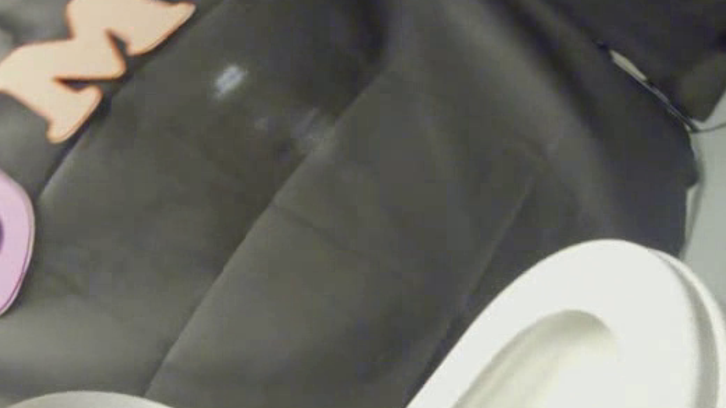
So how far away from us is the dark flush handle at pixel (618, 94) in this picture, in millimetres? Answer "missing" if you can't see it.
missing
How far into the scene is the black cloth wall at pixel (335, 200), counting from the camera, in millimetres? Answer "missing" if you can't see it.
749
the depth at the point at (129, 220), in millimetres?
684
